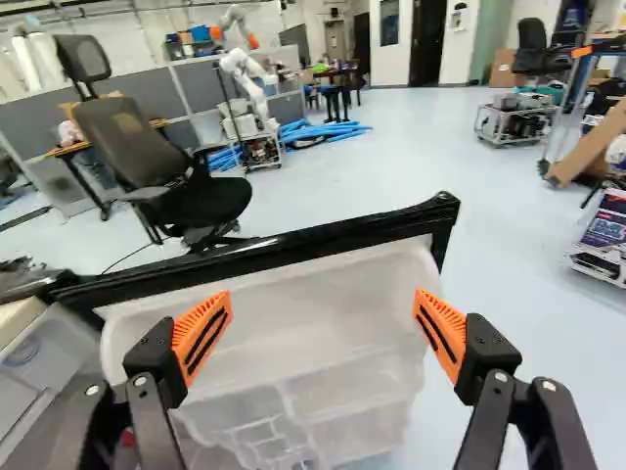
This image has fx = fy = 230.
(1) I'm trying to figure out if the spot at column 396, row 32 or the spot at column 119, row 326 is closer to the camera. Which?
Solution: the spot at column 119, row 326
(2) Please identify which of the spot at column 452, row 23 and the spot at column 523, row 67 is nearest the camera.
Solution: the spot at column 523, row 67
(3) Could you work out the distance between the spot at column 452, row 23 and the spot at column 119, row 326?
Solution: 7.70 m
